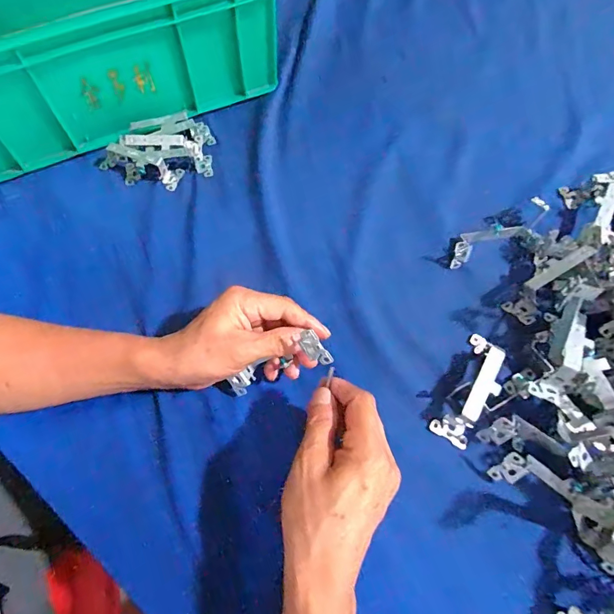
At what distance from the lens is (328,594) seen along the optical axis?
0.236 meters

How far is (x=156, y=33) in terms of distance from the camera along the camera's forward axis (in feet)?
1.354

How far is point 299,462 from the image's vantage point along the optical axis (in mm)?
274

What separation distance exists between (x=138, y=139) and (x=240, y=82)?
0.502 ft

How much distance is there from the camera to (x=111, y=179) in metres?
0.475

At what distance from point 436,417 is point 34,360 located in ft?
1.147

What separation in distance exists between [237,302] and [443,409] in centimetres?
20.8

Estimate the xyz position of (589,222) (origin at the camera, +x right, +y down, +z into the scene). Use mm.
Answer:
(288, -86, 432)

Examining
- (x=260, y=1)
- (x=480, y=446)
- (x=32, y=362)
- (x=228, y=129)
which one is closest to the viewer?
(x=32, y=362)

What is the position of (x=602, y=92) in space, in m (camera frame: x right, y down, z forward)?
(0.375, -0.273, 0.538)

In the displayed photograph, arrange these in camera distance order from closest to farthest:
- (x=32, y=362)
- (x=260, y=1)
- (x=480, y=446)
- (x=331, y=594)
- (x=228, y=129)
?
(x=331, y=594) < (x=32, y=362) < (x=480, y=446) < (x=260, y=1) < (x=228, y=129)

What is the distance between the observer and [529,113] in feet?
1.814

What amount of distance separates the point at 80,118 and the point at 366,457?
1.560ft

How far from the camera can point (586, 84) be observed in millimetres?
551

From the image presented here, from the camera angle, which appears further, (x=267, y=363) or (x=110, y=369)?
(x=267, y=363)

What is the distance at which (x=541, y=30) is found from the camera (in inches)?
23.21

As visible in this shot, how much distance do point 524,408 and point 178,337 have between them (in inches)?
12.36

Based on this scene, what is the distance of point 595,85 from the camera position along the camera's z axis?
0.546 metres

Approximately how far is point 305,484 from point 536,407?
0.769 ft

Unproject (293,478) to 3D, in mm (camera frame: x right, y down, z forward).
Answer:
(-10, 116, 269)

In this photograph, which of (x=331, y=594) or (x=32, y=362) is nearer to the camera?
(x=331, y=594)

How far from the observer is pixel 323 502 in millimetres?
254
